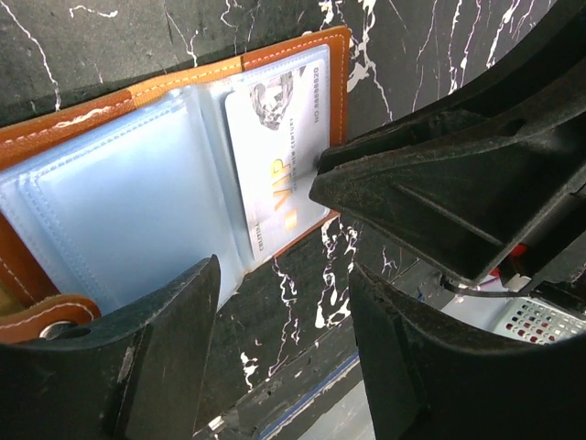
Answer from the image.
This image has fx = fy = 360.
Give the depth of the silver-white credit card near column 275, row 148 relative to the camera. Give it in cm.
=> It's 15.7 centimetres away.
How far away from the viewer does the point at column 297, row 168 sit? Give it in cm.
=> 17.1 centimetres from the camera.
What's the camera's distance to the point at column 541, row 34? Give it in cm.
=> 13.7 centimetres.
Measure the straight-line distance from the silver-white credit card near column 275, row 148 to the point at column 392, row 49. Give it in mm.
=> Roughly 95 millimetres in a straight line.
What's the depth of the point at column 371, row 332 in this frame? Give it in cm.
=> That's 10.6 centimetres.
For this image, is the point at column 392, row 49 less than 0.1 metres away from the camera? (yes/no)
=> No.
